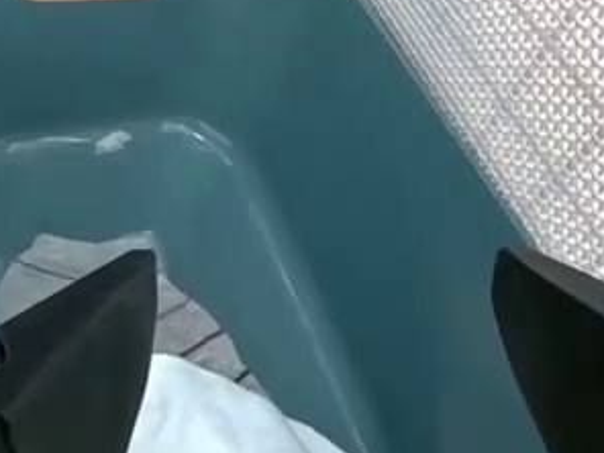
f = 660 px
1. Give the 3D distance separating point (492, 111) and point (482, 170). Use centimetres. No need to be exact. Leave out the unit.
2
2. Give the 3D distance separating point (229, 303) and point (94, 107). Use centimetres. No need to be exact. Leave out the unit.
12
3. Give the 3D distance separating point (517, 221) and point (103, 52). Use centimetres. No need to be exact. Leave out the unit.
20
4. Depth ordering question: point (492, 111) in front of point (229, 303) relative to the camera? (Y/N)
Y.
5. From where this photo was taken, how far away is point (517, 221)? Use centimetres. No need to be exact. Leave out the unit.
22
6. Estimate how far from the lens point (74, 286) is. Use centimetres. No need to be exact. Leave out the unit.
9
7. Quick one: depth of point (103, 52)? Use centimetres. No need to be exact. Leave out the unit.
30
